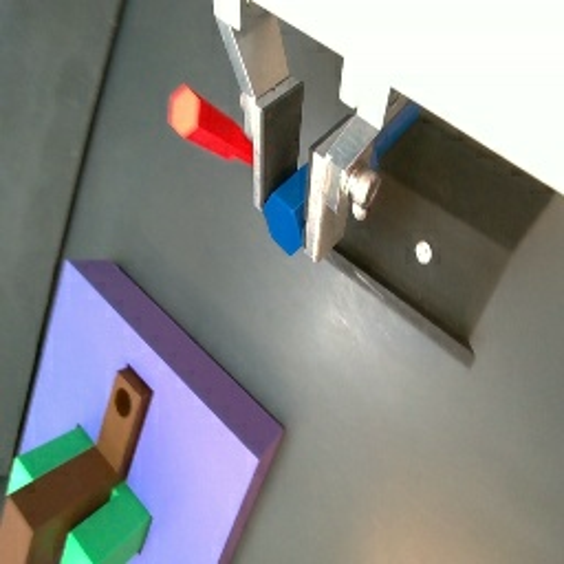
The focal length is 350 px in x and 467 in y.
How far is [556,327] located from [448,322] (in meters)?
0.064

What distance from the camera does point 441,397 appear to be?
24.9cm

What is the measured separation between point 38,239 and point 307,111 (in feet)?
1.046

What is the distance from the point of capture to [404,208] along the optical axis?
248 millimetres

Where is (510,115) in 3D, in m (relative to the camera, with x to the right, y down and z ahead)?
(0.042, -0.022, 0.060)

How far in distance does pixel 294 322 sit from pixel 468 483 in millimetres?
155

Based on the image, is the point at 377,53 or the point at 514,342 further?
the point at 514,342

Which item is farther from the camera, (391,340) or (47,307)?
(47,307)

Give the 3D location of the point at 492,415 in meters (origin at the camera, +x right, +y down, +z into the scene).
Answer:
(0.150, 0.068, 0.236)

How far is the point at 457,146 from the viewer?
9.15 inches

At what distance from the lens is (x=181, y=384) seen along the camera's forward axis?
0.275m

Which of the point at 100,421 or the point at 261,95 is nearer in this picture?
the point at 261,95

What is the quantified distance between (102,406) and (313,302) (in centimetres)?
20.4

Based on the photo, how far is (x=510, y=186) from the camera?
8.57 inches

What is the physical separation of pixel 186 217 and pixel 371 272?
7.26 inches

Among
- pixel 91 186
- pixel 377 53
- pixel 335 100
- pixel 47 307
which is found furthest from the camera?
pixel 47 307

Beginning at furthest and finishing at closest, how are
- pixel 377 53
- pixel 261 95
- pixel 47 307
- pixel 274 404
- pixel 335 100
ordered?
1. pixel 47 307
2. pixel 274 404
3. pixel 335 100
4. pixel 261 95
5. pixel 377 53

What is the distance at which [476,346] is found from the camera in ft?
0.783

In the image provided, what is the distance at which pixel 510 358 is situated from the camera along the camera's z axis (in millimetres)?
231

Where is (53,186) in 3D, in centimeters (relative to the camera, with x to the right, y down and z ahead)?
(-24.3, -8.1, 37.5)

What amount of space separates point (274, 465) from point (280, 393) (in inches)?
1.98

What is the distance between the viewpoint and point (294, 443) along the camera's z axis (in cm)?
29.7

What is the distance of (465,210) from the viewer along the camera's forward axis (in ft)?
0.748
